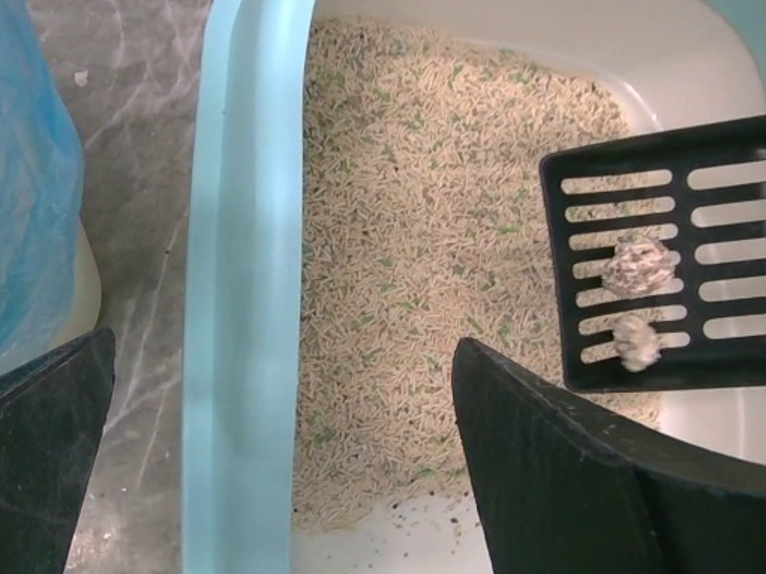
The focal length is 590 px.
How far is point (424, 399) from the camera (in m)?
0.35
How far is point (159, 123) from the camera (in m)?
0.36
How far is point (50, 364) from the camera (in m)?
0.12
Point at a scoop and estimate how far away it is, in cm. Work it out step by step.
Pixel: (684, 266)
Opposite edges: (663, 134), (676, 388)
Apparent size = sqrt((676 - 663)^2 + (388 - 134)^2) = 254 px
True size ≈ 9.8 cm
Distance = focal length * true size / apparent size = 590 * 9.8 / 254 = 22.8 cm
